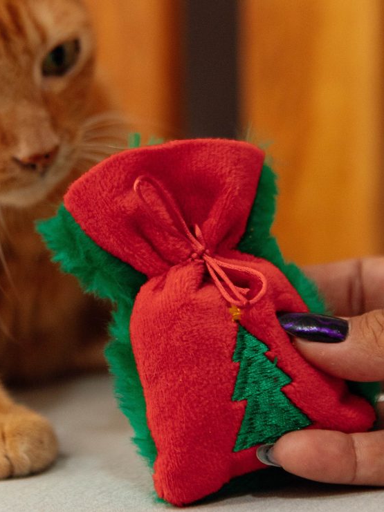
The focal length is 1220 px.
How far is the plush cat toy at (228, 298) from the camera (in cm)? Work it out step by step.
Opposite edges: (117, 152), (260, 470)
Physical span: about 8.8 cm
Apparent span = sqrt((260 - 117)^2 + (470 - 152)^2) = 349 px
Depth = focal length * physical span / apparent span = 1220 * 8.8 / 349 = 30.8 cm
